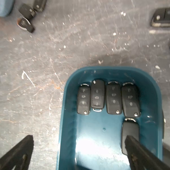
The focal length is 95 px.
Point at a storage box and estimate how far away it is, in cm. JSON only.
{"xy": [65, 102], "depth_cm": 19.5}
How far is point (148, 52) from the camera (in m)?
0.216
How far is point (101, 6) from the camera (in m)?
0.256
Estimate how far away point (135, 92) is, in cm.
19.8
